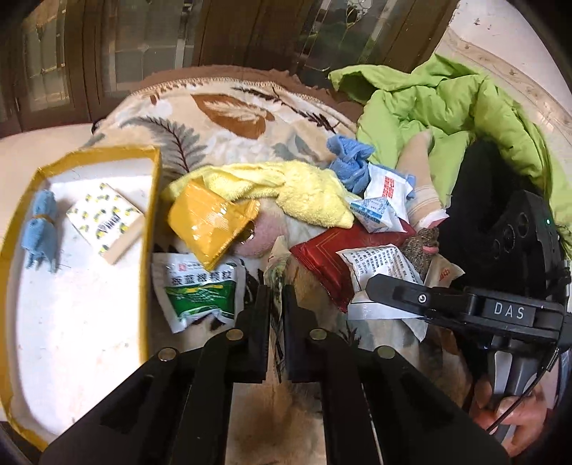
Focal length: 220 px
### Where in the image can you see a blue cloth?
(348,165)

### Tell me if the surface at (106,357) is nearer to the camera than 8.7 centimetres.
No.

### Estimate the distance between the camera and the yellow-rimmed white box. Round it. Don't use digits.
Fifteen centimetres.

### Locate the yellow towel with one point.
(286,186)

### Do you have the leaf-patterned blanket in sight?
Yes.

